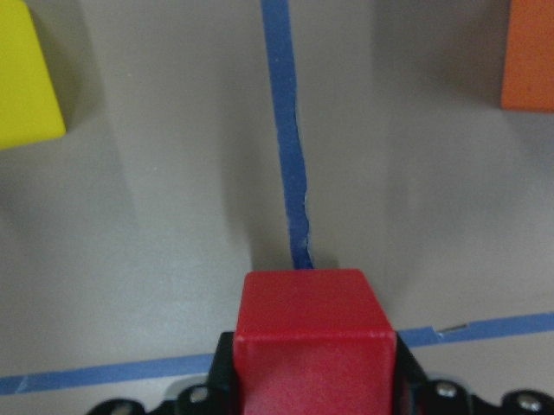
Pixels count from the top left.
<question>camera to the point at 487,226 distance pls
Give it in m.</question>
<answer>0.169 m or so.</answer>
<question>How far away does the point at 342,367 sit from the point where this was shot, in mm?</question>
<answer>Depth: 121 mm.</answer>
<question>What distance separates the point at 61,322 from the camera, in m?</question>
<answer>I'd estimate 0.181 m.</answer>
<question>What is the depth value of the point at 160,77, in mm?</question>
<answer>Close to 153 mm.</answer>
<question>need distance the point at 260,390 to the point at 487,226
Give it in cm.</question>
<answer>Somewhere around 11.5 cm.</answer>
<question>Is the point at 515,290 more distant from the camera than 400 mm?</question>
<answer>No.</answer>
